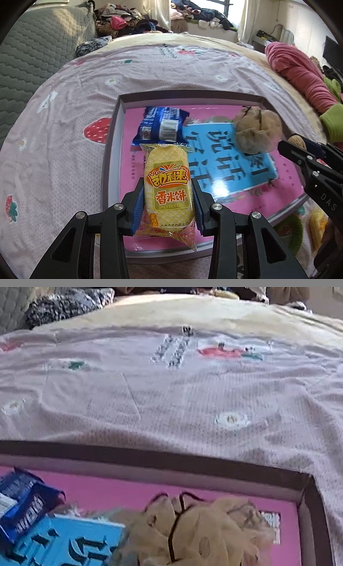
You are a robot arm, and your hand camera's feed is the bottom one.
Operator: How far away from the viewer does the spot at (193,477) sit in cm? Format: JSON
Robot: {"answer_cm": 24.9}
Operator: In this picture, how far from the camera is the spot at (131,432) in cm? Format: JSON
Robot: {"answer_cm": 30.1}
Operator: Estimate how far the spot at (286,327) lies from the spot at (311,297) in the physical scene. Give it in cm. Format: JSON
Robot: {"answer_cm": 170.0}
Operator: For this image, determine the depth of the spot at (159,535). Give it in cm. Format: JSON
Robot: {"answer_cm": 16.4}
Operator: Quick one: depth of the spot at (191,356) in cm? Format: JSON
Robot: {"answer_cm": 52.4}
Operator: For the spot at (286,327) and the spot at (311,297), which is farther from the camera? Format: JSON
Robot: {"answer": "spot at (311,297)"}
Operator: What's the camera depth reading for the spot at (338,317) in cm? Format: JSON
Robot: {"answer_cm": 221.7}
